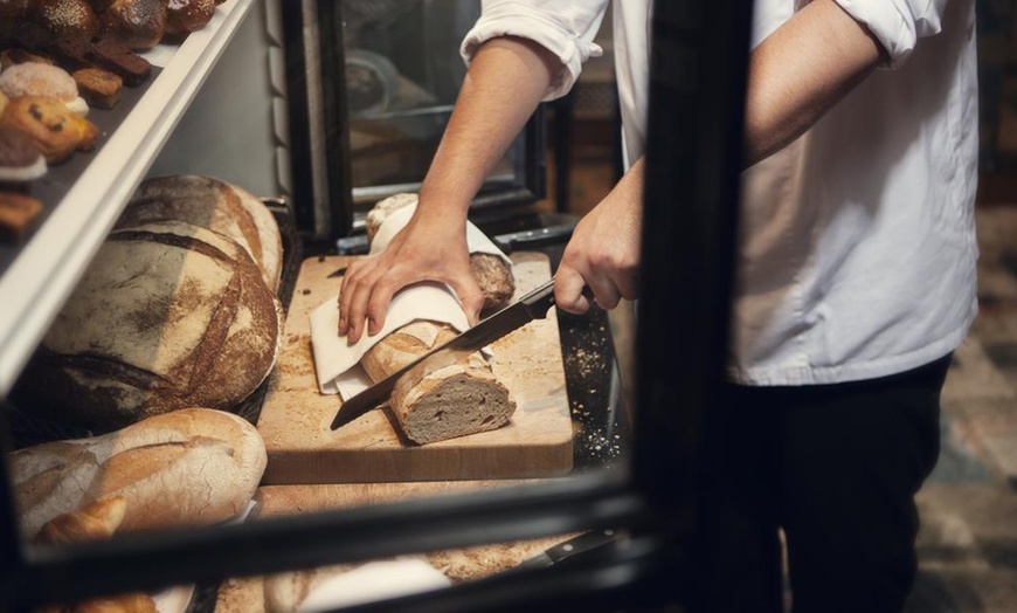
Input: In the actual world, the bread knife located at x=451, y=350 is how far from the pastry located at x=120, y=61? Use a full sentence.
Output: As the crow flies, the bread knife located at x=451, y=350 to the pastry located at x=120, y=61 is 44 centimeters.
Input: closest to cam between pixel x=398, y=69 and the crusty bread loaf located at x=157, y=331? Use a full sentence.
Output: Of the two, pixel x=398, y=69 and the crusty bread loaf located at x=157, y=331, the one nearest the camera is the crusty bread loaf located at x=157, y=331.
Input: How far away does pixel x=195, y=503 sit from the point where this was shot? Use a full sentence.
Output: Pixel x=195, y=503 appears at a camera distance of 153 centimeters.
